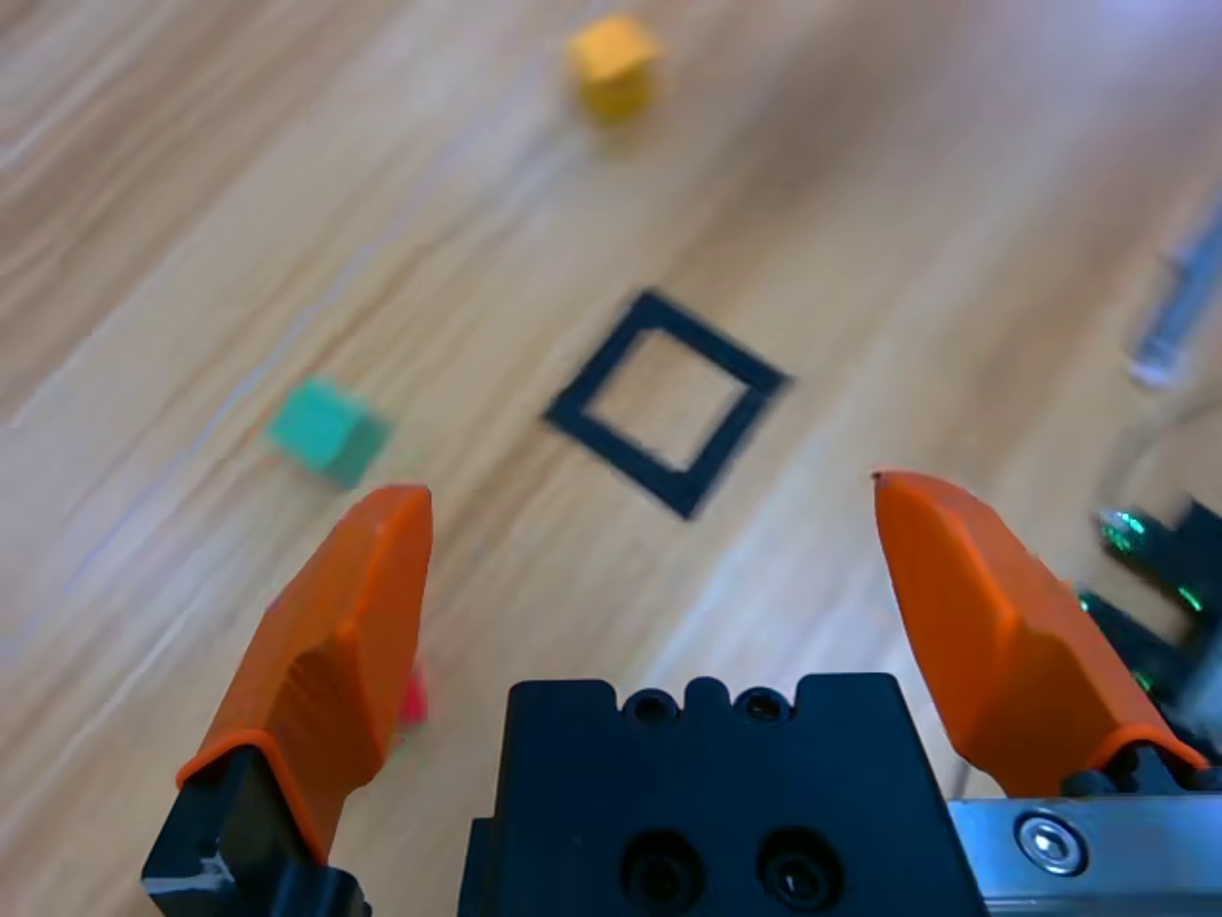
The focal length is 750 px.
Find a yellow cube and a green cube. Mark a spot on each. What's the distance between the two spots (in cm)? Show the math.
Yellow cube: pixel (613, 56), depth: about 43.9 cm
Green cube: pixel (325, 428), depth: about 38.5 cm
Difference in the image plane: about 26.7 cm
Depth difference = 43.9 - 38.5 = 5.4 cm
Distance = sqrt(difference in the image plane^2 + depth difference^2) = sqrt(26.7^2 + 5.4^2) = 27.2 cm
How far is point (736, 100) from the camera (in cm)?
47.4
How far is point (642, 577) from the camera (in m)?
0.395
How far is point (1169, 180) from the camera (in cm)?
44.1
